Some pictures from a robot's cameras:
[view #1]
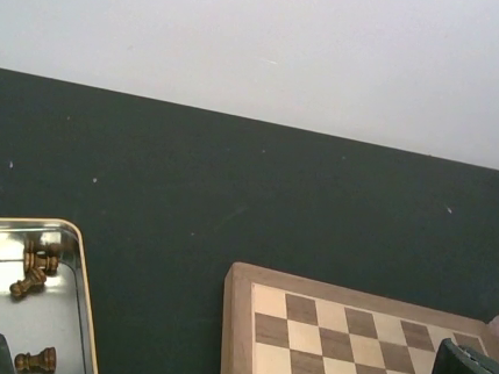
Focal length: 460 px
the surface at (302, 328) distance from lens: 40.0 cm.
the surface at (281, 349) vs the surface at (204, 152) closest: The surface at (281, 349).
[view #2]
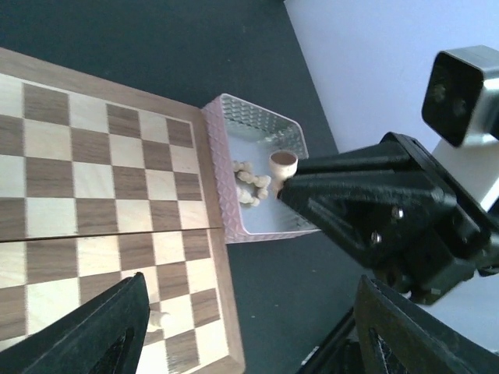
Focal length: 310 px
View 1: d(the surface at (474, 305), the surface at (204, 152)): 37.8 cm.
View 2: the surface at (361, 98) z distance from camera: 68.4 cm.
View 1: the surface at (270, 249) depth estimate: 49.9 cm.
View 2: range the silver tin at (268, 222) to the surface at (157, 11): 31.1 cm.
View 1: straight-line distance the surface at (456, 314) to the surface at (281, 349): 25.8 cm.
